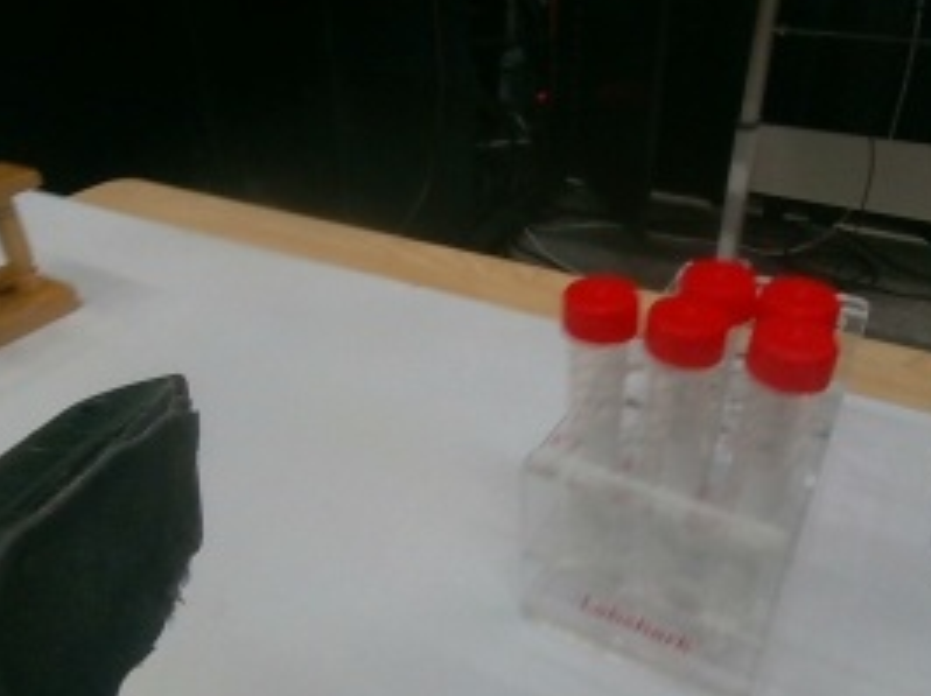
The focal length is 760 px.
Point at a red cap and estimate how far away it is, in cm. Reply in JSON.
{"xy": [600, 299], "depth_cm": 19.9}
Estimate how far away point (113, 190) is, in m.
0.690
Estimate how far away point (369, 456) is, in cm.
34.2
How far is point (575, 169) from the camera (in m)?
2.222
